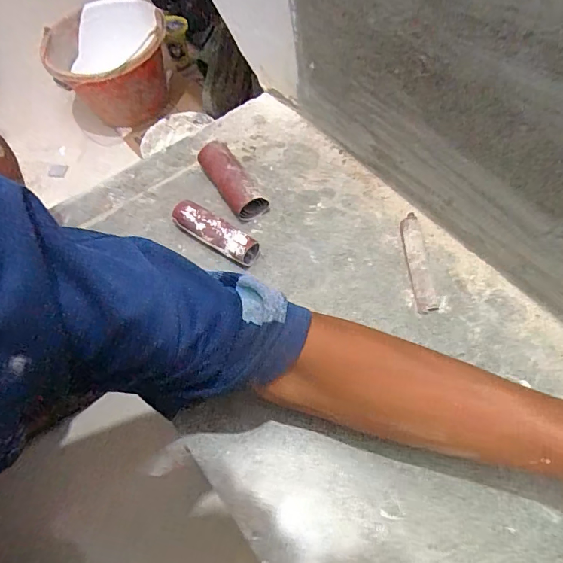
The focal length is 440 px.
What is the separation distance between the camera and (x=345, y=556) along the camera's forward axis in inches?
12.00

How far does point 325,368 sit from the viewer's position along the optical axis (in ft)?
0.929

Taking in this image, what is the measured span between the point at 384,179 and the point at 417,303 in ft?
0.509

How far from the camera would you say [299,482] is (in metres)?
0.332

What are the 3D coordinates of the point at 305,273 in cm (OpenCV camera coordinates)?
(2.4, -0.8, 43.0)

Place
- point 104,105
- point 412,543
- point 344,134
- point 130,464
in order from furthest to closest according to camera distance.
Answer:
point 104,105 > point 130,464 > point 344,134 > point 412,543

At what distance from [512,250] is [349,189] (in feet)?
0.583

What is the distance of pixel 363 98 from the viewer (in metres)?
0.434

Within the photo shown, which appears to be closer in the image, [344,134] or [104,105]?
[344,134]

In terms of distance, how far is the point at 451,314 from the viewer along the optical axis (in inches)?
15.77

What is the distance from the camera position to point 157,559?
555 millimetres

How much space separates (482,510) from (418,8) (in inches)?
14.77

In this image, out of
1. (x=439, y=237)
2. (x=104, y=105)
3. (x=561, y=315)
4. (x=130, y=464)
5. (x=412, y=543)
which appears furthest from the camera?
(x=104, y=105)

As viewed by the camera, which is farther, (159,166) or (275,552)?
(159,166)

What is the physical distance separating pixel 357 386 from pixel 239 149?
13.88 inches

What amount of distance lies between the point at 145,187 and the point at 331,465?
35.8 centimetres

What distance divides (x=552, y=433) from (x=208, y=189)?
39.2 cm

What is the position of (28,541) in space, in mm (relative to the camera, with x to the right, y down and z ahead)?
(-310, 319, 540)

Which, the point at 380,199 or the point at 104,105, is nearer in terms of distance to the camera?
the point at 380,199

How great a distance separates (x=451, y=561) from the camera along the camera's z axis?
301mm

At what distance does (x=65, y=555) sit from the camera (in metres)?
0.542

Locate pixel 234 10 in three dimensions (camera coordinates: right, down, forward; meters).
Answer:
(-0.059, -0.341, 0.554)

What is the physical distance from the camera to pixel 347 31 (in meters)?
0.415
